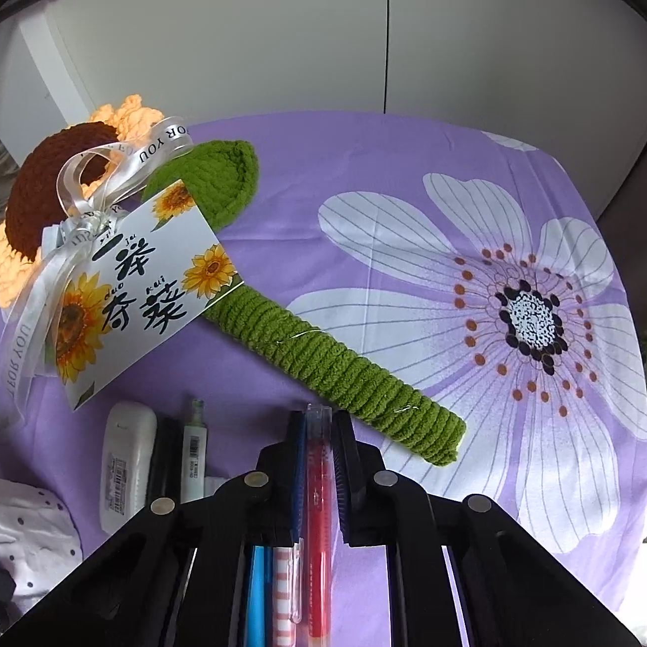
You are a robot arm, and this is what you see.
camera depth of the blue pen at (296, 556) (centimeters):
10.0
